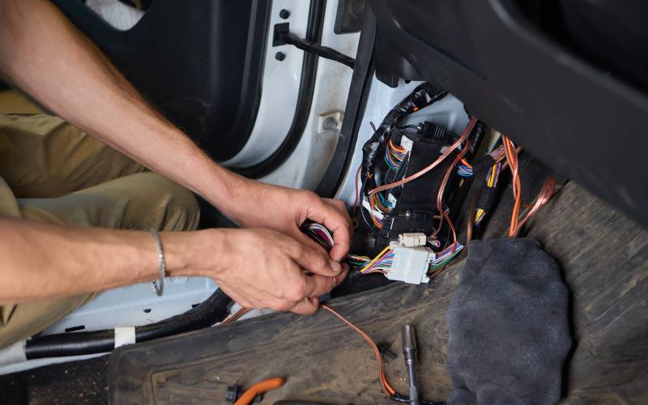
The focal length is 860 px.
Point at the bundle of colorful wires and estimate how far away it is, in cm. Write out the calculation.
Pixel: (491, 185)
Endpoints: (476, 224), (498, 162)
Apparent span = sqrt((498 - 476)^2 + (224 - 162)^2) = 66 px
Physical span: about 7.3 cm
Depth = focal length * physical span / apparent span = 860 * 7.3 / 66 = 95.1 cm
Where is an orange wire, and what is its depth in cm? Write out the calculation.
Pixel: (352, 326)
Endpoints: (221, 323), (381, 359)
Apparent span = sqrt((381 - 221)^2 + (359 - 323)^2) = 164 px
Physical span: about 18.3 cm
Depth = focal length * physical span / apparent span = 860 * 18.3 / 164 = 96.0 cm
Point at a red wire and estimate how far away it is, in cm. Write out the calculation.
Pixel: (432, 164)
Endpoints: (369, 194), (476, 121)
Apparent span = sqrt((476 - 369)^2 + (194 - 121)^2) = 130 px
Physical span: about 13.9 cm
Depth = focal length * physical span / apparent span = 860 * 13.9 / 130 = 92.0 cm
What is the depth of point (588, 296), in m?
0.844
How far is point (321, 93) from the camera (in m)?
1.066
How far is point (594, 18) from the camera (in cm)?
63.1
